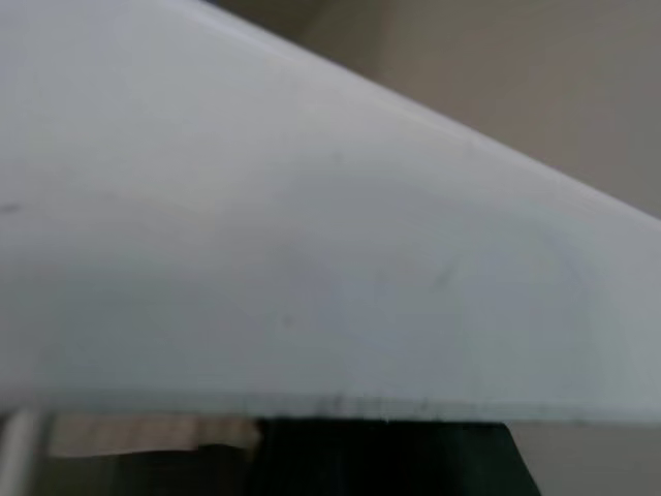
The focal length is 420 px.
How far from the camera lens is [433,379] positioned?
6.5 cm

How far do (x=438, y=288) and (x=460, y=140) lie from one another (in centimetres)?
2.5

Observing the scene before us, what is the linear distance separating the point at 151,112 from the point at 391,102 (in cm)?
3.5

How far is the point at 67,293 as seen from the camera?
1.83 inches

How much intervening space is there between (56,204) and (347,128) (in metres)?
0.038

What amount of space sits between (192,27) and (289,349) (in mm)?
44

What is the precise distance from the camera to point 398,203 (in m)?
0.065

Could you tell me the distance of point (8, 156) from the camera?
1.77 inches

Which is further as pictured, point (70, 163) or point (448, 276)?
point (448, 276)

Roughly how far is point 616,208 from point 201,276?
8.1 centimetres

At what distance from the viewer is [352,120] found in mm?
62

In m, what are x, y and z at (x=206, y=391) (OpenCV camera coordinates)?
(-0.016, 0.018, 0.052)

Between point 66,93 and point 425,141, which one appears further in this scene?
point 425,141

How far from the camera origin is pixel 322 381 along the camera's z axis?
0.058 metres

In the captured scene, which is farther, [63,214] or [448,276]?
[448,276]

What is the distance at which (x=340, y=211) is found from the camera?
61mm

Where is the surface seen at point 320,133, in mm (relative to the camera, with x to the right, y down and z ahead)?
(-2, -16, 60)

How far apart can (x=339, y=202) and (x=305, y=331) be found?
0.74 inches

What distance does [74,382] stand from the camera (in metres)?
0.046

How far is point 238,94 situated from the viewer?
0.182ft

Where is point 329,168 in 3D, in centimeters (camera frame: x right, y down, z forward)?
(-0.1, -1.1, 6.0)
